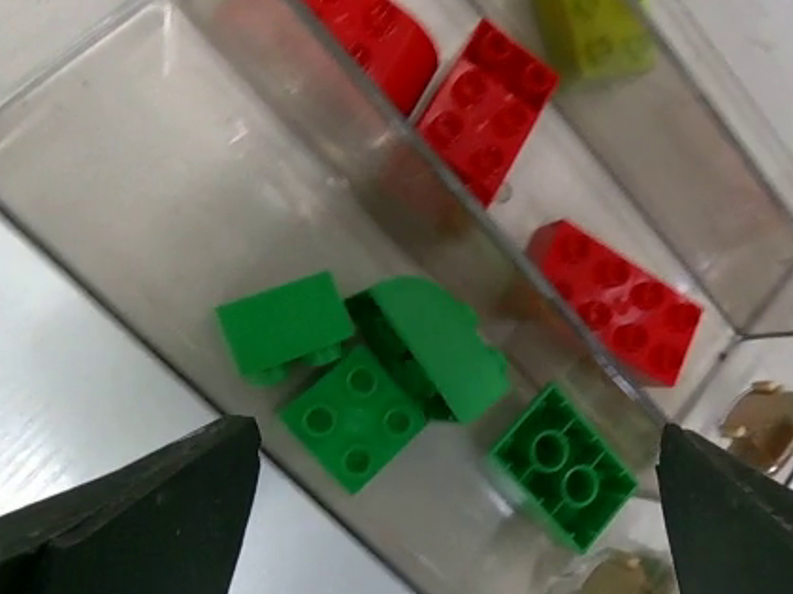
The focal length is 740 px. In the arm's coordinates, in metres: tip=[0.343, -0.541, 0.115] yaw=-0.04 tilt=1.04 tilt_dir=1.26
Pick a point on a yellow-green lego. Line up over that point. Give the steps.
Yellow-green lego: pixel (594, 38)
Going straight down, the gripper lands at: (363, 436)
Offset right in the picture ≈ 0.065 m
Offset up in the picture ≈ 0.125 m
Picture right, in the arm's axes = (cos(yaw), sin(yaw)) = (cos(-0.04), sin(-0.04)) = (0.999, -0.040)
Picture up, in the arm's axes = (-sin(yaw), cos(yaw)) = (0.040, 0.999)
Move = offset right × picture right + offset up × picture up = 0.065 × (0.999, -0.040) + 0.125 × (0.040, 0.999) = (0.070, 0.122) m
Target = tip + move = (0.343, -0.541) + (0.070, 0.122) = (0.413, -0.419) m
Distance to move = √(0.070² + 0.122²) = 0.141 m
Lined up to begin with (within 0.02 m)? 0.141 ≥ 0.02, so no
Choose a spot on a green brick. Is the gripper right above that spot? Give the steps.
Green brick: pixel (281, 327)
Going straight down, the gripper lands at: (363, 436)
Offset right in the picture ≈ -0.026 m
Offset up in the picture ≈ 0.028 m
Picture right, in the arm's axes = (cos(yaw), sin(yaw)) = (cos(-0.04), sin(-0.04)) = (0.999, -0.040)
Picture up, in the arm's axes = (-sin(yaw), cos(yaw)) = (0.040, 0.999)
Move = offset right × picture right + offset up × picture up = -0.026 × (0.999, -0.040) + 0.028 × (0.040, 0.999) = (-0.025, 0.029) m
Target = tip + move = (0.343, -0.541) + (-0.025, 0.029) = (0.318, -0.512) m
Distance to move = √((-0.025)² + 0.029²) = 0.038 m
Lined up (within 0.02 m)? 0.038 ≥ 0.02, so no
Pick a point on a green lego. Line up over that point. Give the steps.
Green lego: pixel (566, 478)
Going straight down, the gripper lands at: (363, 436)
Offset right in the picture ≈ 0.067 m
Offset up in the picture ≈ -0.012 m
Picture right, in the arm's axes = (cos(yaw), sin(yaw)) = (cos(-0.04), sin(-0.04)) = (0.999, -0.040)
Picture up, in the arm's axes = (-sin(yaw), cos(yaw)) = (0.040, 0.999)
Move = offset right × picture right + offset up × picture up = 0.067 × (0.999, -0.040) + (-0.012) × (0.040, 0.999) = (0.066, -0.015) m
Target = tip + move = (0.343, -0.541) + (0.066, -0.015) = (0.409, -0.556) m
Distance to move = √(0.066² + (-0.015)²) = 0.068 m
Lined up to begin with (within 0.02 m)? 0.068 ≥ 0.02, so no
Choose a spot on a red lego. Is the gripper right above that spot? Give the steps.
Red lego: pixel (631, 312)
Going straight down, the gripper lands at: (363, 436)
Offset right in the picture ≈ 0.092 m
Offset up in the picture ≈ 0.043 m
Picture right, in the arm's axes = (cos(yaw), sin(yaw)) = (cos(-0.04), sin(-0.04)) = (0.999, -0.040)
Picture up, in the arm's axes = (-sin(yaw), cos(yaw)) = (0.040, 0.999)
Move = offset right × picture right + offset up × picture up = 0.092 × (0.999, -0.040) + 0.043 × (0.040, 0.999) = (0.094, 0.039) m
Target = tip + move = (0.343, -0.541) + (0.094, 0.039) = (0.437, -0.502) m
Distance to move = √(0.094² + 0.039²) = 0.102 m
Lined up (within 0.02 m)? 0.102 ≥ 0.02, so no
